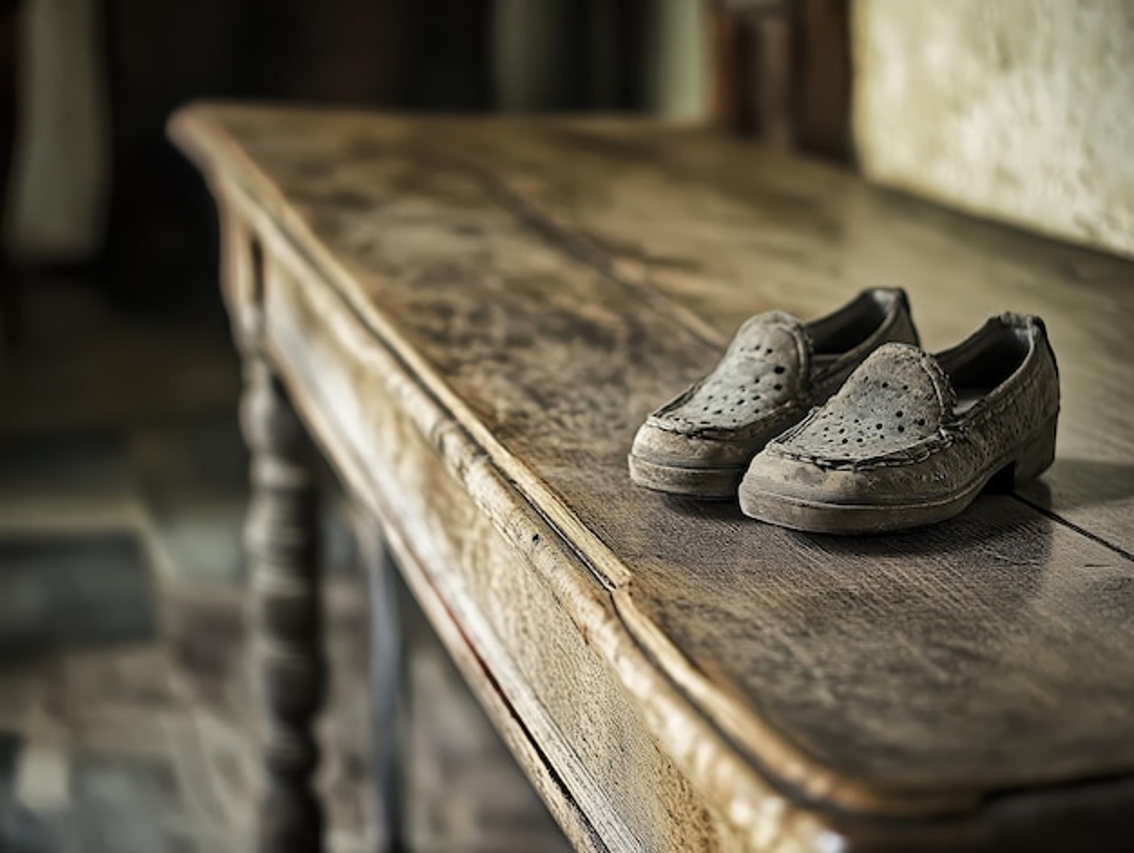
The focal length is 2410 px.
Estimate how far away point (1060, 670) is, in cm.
92.5
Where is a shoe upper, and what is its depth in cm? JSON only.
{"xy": [919, 419], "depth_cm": 106.7}
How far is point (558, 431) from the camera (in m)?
1.22
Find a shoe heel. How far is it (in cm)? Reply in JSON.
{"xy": [1037, 455], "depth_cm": 113.8}
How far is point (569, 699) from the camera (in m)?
1.12
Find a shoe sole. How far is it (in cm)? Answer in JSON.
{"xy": [895, 513], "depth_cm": 104.7}
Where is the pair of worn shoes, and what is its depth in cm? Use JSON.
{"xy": [859, 419], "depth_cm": 107.1}
